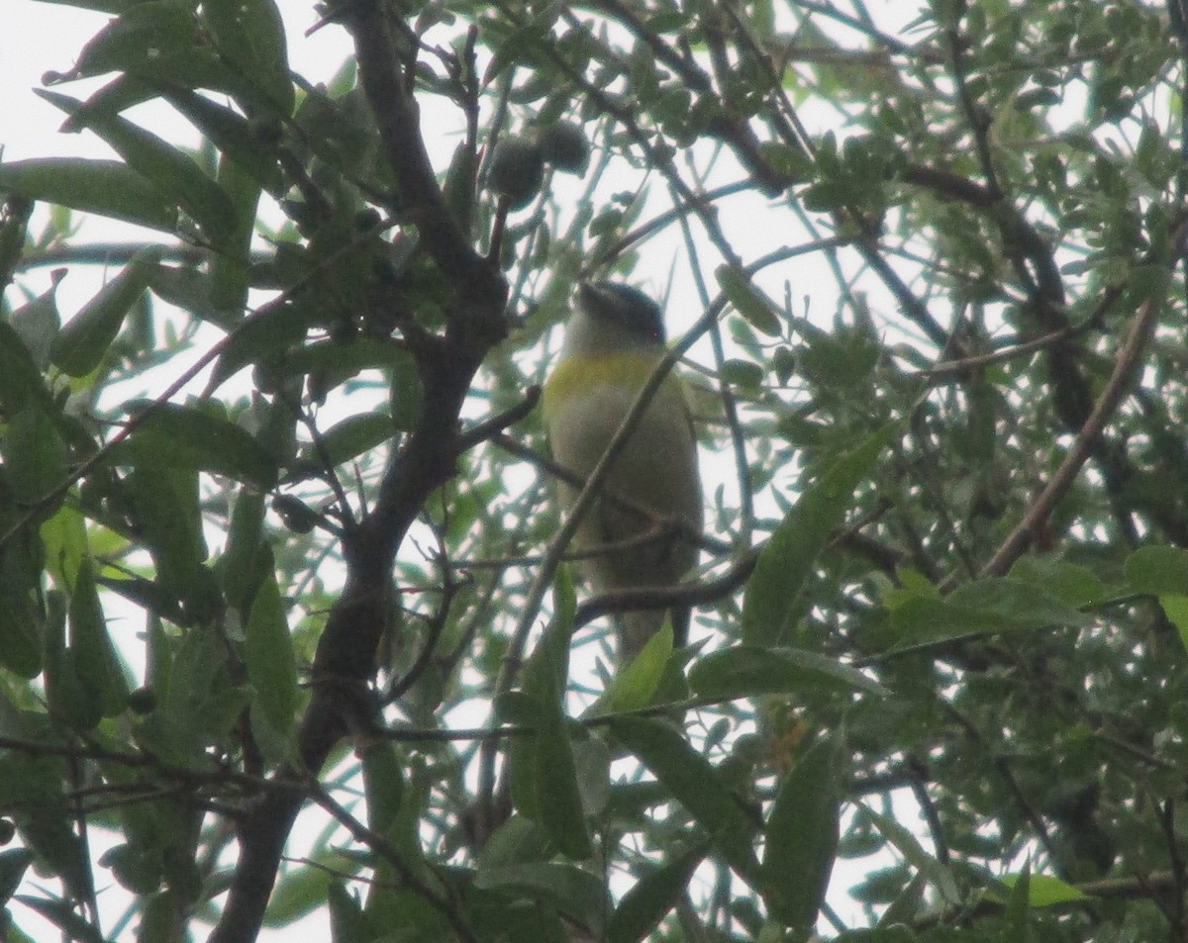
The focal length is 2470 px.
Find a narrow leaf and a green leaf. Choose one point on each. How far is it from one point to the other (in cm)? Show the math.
Narrow leaf: at (802, 545), depth ≈ 71.2 cm
Green leaf: at (554, 741), depth ≈ 68.0 cm
Gap in the image plane ≈ 8.9 cm
Depth gap = 71.2 - 68.0 = 3.2 cm
Straight-line distance = √(gap in the image plane² + depth gap²) = √(8.9² + 3.2²) = 9.5 cm
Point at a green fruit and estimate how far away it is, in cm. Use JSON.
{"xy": [517, 170], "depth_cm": 80.8}
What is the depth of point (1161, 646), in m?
1.166
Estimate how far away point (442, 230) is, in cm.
75.4
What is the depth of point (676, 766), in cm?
69.4
